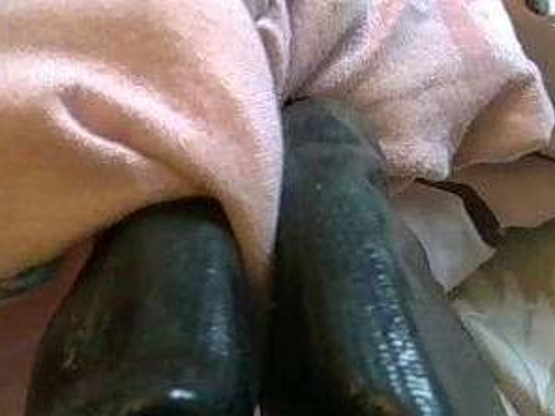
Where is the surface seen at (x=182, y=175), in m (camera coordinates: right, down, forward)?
(-0.008, -0.003, 0.064)

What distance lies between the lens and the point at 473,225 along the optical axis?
353 mm

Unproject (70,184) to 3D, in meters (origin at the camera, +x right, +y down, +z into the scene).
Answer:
(-0.019, -0.002, 0.065)

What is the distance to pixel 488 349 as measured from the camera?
351 mm

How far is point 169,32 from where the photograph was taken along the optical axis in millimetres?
72

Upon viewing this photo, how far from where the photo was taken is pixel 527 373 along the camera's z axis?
0.346 m

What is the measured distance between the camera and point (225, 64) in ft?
0.233

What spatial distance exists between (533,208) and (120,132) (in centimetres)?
33.1

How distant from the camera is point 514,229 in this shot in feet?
1.258

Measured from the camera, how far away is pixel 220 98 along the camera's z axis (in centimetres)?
6.8

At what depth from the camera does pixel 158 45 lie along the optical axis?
72 mm

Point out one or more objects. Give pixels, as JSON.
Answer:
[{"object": "blanket", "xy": [92, 72]}]
